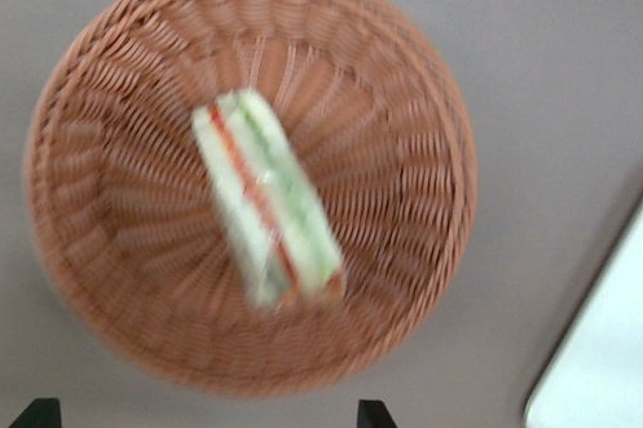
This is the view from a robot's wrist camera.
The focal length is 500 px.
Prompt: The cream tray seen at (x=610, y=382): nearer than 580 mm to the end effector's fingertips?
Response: yes

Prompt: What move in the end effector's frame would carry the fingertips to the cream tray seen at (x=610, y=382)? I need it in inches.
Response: right 12.6 in, then down 4.2 in, then forward 9.7 in

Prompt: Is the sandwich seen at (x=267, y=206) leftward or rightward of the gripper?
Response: right

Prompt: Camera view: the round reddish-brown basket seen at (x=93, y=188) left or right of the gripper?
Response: left

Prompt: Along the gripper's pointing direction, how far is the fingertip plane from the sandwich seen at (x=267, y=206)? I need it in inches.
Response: 5.1 in

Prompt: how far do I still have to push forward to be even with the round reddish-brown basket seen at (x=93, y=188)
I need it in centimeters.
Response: 21.6 cm

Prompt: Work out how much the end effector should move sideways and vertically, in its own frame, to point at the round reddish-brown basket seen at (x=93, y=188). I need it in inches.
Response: left 4.0 in, then up 2.4 in

